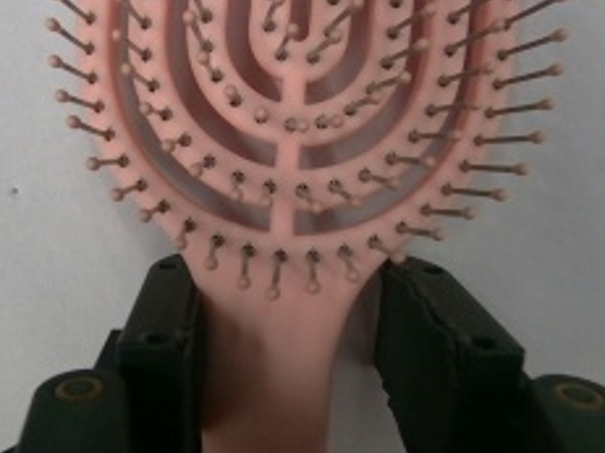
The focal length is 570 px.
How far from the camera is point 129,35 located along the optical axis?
7.6 cm

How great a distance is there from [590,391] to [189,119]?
5.8cm

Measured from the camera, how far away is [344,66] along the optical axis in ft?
0.254

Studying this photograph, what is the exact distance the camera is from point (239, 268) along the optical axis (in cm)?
7.7

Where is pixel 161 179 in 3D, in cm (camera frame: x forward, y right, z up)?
(7.7, -1.9, 0.6)

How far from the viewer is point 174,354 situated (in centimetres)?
6.4

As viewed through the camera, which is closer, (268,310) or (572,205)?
(268,310)

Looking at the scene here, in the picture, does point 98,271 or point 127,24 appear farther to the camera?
point 98,271

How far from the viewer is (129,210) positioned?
0.334ft

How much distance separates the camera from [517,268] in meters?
0.111

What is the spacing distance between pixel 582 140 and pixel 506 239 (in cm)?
2.2

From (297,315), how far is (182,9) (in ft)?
0.145

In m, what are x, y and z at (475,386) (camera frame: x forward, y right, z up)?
(0.067, 0.020, -0.018)

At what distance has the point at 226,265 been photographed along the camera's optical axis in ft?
0.255

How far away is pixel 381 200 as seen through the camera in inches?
3.14

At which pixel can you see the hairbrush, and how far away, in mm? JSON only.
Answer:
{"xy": [286, 72], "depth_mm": 75}
